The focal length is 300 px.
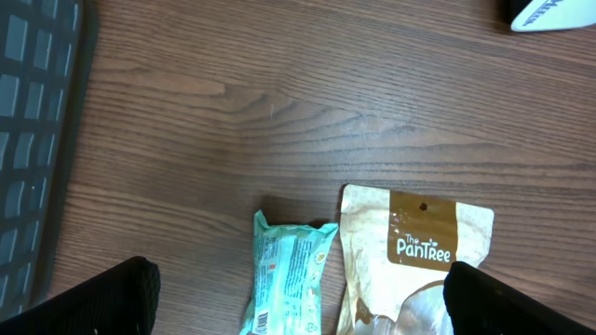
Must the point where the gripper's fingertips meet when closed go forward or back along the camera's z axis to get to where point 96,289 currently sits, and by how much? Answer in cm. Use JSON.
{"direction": "back", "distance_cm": 2.4}

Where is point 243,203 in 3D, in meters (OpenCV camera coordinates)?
(-0.054, 0.034, 0.295)

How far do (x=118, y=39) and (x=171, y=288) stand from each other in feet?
0.803

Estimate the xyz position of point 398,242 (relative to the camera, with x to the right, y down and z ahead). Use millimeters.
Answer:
(89, 66, 271)

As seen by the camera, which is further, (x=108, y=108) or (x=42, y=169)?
(x=108, y=108)

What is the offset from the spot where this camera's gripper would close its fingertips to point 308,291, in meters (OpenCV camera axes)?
(0.010, 0.080, 0.182)

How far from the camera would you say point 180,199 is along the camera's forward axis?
29.3 centimetres

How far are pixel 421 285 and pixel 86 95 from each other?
358mm

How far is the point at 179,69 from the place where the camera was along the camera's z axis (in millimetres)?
285

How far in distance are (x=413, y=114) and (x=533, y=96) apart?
0.121 metres

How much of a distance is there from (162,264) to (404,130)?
272 mm

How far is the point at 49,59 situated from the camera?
217mm

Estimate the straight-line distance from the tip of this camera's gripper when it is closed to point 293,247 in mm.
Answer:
176

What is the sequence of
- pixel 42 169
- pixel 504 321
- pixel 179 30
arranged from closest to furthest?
pixel 504 321 → pixel 42 169 → pixel 179 30

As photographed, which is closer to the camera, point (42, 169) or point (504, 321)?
point (504, 321)

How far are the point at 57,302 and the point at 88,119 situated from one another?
0.279m

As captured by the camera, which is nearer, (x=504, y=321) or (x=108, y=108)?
(x=504, y=321)

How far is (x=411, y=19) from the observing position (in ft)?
0.941

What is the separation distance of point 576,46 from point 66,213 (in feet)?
1.715

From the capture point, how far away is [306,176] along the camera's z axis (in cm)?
29.4

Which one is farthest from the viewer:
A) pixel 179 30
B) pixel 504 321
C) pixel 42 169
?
pixel 179 30

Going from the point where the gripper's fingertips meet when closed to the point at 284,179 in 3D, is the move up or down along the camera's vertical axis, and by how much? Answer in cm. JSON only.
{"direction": "up", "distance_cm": 2.3}

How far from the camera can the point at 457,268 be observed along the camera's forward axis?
90 mm

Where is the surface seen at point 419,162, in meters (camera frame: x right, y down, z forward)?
(0.118, -0.006, 0.296)

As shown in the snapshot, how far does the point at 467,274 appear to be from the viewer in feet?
0.278

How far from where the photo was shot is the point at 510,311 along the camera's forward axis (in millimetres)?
67

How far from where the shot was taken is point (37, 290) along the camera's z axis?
28.2cm
